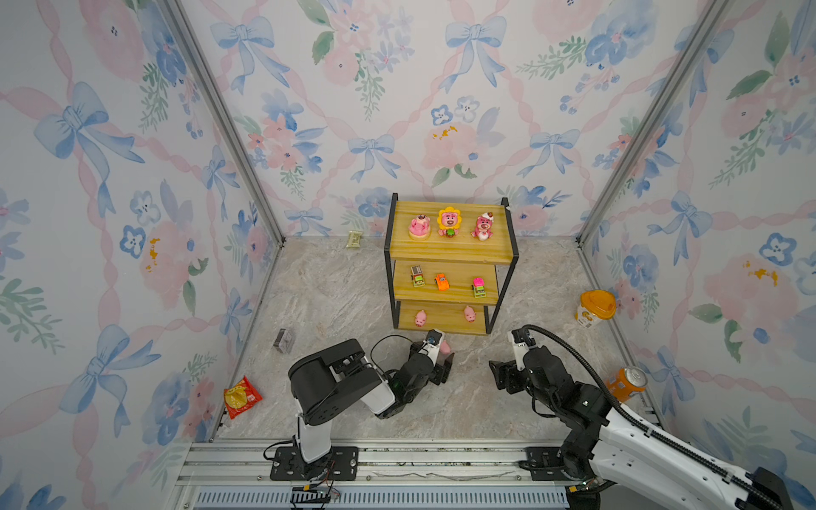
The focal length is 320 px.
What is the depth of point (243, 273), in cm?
102.9
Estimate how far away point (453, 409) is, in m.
0.838
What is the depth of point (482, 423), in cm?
81.8
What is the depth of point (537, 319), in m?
1.010
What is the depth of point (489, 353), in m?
0.939
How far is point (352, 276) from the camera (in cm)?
111.8
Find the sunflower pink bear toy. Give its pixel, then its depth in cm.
(449, 219), 72.2 cm
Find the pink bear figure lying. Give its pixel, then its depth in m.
(483, 227), 0.716 m
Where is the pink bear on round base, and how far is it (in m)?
(420, 228), 0.728 m
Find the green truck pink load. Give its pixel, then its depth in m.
(479, 286), 0.837 m
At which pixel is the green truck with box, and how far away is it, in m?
(416, 272), 0.855 m
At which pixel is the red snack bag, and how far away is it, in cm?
(243, 396), 82.2 cm
